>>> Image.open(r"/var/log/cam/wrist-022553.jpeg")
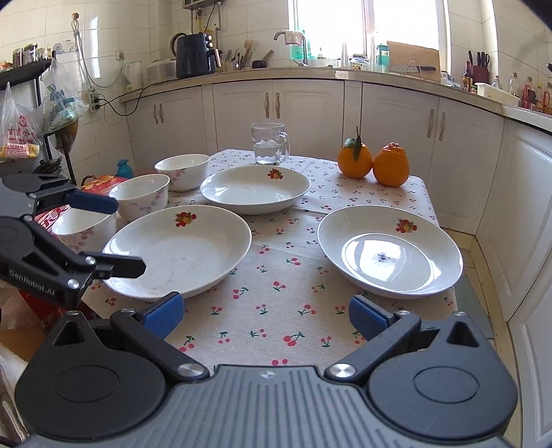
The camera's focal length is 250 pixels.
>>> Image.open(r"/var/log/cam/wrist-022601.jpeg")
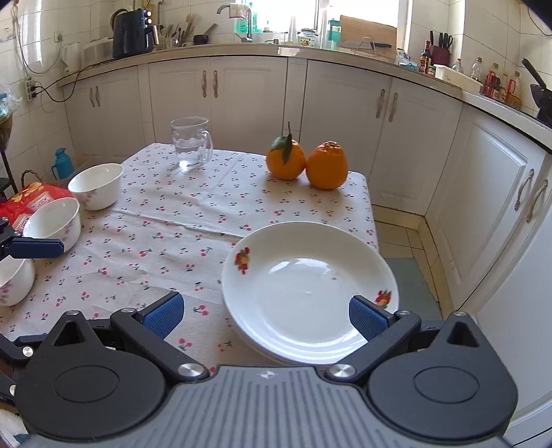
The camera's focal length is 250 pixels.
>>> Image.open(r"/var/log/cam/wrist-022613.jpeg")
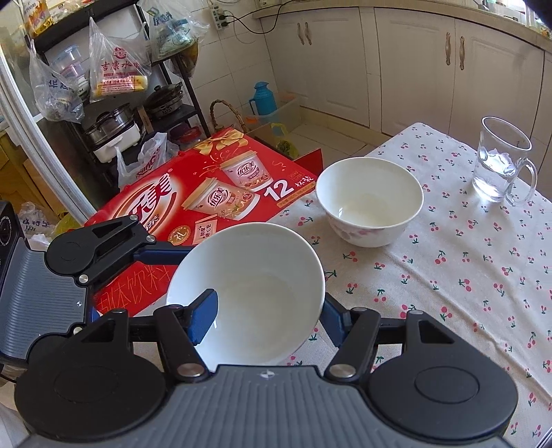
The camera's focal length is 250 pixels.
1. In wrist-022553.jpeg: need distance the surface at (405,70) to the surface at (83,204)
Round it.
166 cm
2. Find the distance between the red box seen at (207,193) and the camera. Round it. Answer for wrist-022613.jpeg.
43 cm
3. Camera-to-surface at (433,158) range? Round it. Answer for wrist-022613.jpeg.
33 cm
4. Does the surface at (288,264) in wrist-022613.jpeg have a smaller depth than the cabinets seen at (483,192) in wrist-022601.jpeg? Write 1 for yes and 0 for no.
1
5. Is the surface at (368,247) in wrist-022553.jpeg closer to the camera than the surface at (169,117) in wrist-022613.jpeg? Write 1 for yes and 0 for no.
1
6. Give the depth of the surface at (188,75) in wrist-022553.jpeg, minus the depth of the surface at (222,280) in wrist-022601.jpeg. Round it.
106 cm
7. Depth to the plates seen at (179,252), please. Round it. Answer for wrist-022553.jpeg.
31 cm
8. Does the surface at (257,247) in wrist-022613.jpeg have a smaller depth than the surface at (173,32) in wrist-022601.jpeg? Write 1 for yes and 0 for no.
1
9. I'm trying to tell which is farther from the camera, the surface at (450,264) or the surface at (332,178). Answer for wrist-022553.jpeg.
the surface at (332,178)
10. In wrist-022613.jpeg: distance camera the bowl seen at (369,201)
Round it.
29 cm
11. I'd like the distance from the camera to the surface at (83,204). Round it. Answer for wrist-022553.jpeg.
21 cm
